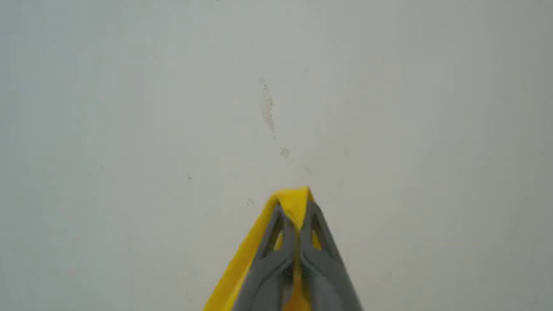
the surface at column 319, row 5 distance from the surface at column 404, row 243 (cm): 34
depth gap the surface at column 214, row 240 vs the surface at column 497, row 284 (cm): 15
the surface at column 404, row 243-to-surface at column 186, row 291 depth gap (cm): 12
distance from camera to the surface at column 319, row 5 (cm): 37
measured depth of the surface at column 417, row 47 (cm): 36
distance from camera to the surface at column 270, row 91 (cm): 40
